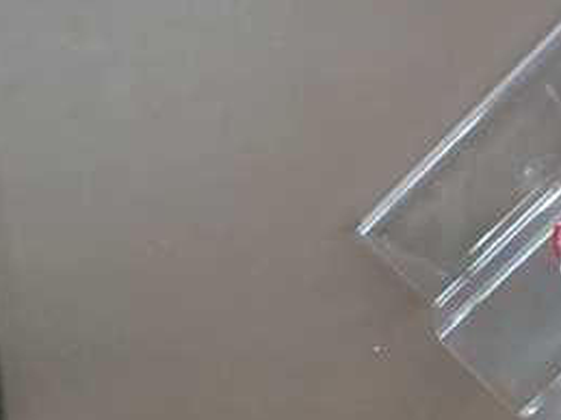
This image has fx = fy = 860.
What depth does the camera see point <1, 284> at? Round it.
About 27 inches.
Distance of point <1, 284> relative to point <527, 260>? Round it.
My estimate is 15 inches.
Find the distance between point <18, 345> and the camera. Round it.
27 inches.
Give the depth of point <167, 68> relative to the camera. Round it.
Maybe 25 inches.
